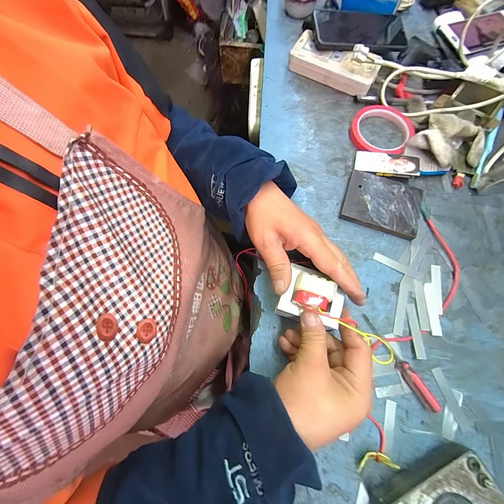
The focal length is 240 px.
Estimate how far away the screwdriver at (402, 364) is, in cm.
28.7
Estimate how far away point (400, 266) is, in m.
0.33
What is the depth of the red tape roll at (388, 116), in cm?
39.0
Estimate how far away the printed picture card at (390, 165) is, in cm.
36.4
